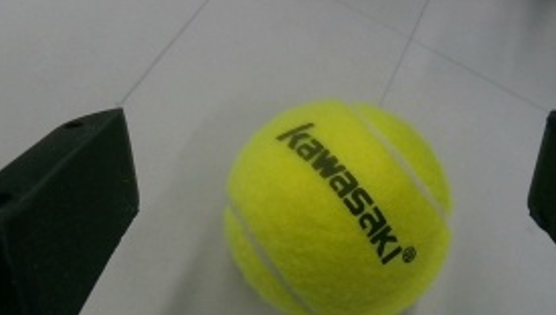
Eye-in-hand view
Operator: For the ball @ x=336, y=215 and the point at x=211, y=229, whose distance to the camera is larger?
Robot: I'd go with the point at x=211, y=229.
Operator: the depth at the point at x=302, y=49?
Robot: Roughly 19.9 cm.
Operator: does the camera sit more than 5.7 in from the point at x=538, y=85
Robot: Yes
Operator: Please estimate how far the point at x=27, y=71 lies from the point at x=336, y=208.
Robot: Looks like 13.3 cm.
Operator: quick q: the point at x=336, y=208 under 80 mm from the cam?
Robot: No
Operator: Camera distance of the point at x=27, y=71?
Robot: I'd say 16.7 cm.
